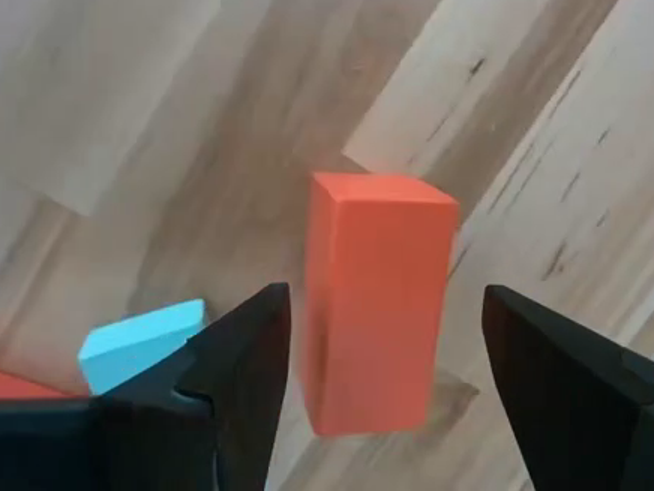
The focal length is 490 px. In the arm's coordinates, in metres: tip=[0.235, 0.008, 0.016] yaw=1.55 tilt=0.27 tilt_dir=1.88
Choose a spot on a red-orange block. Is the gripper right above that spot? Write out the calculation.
Red-orange block: at (375, 304)
Going straight down, the gripper lands at: (400, 309)
Gap right in the picture ≈ -0.007 m
Gap up in the picture ≈ 0.004 m
Picture right, in the arm's axes = (cos(yaw), sin(yaw)) = (cos(1.55), sin(1.55)) = (0.021, 1.000)
Picture up, in the arm's axes = (-sin(yaw), cos(yaw)) = (-1.000, 0.021)
Move = gap right · picture right + gap up · picture up = -0.007 · (0.021, 1.000) + 0.004 · (-1.000, 0.021) = (-0.004, -0.007) m
New position = tip + move = (0.235, 0.008) + (-0.004, -0.007) = (0.231, 0.001) m
Distance to move = √((-0.004)² + (-0.007)²) = 0.008 m
Lined up (within 0.02 m)? 0.008 < 0.02, so yes
